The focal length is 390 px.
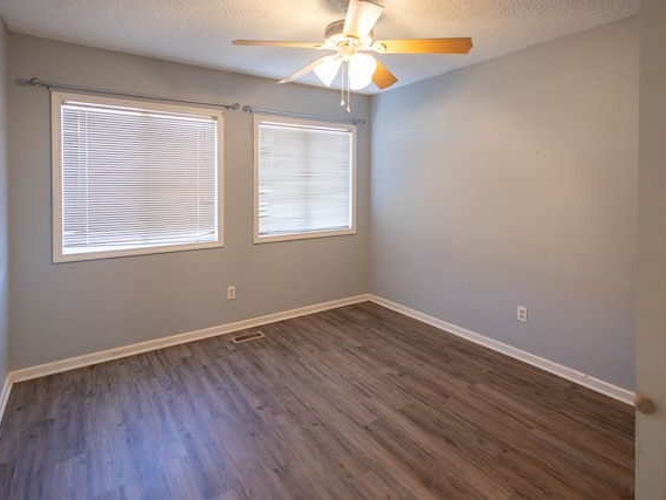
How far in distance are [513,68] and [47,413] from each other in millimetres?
4069

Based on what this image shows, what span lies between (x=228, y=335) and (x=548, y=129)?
3.17 meters

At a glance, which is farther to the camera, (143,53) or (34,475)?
(143,53)

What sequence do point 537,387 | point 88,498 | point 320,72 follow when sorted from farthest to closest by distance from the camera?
point 537,387, point 320,72, point 88,498

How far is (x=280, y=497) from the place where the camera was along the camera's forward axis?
1771 millimetres

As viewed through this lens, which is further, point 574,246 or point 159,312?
point 159,312

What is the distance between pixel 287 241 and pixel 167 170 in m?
1.35

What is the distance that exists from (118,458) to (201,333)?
1617 mm

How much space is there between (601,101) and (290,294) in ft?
10.0

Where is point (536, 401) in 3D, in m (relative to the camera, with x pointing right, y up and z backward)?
(1.34, -0.99, -2.61)

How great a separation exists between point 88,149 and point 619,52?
12.2 feet

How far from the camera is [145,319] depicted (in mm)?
3278

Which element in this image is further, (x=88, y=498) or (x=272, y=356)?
(x=272, y=356)

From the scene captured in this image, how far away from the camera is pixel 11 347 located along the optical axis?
2.72 metres

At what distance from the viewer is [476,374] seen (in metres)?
2.97

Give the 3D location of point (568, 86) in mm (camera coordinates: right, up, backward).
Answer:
(1644, 1147, -2788)

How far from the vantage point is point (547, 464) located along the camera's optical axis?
2.02 m

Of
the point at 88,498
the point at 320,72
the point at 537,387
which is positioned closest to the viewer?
the point at 88,498

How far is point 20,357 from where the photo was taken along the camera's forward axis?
2.76 metres

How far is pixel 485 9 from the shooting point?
2.35 meters

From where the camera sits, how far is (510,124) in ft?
10.4

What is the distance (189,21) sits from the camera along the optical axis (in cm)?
247

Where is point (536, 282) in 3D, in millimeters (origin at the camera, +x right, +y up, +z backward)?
(1586, -256, -3098)
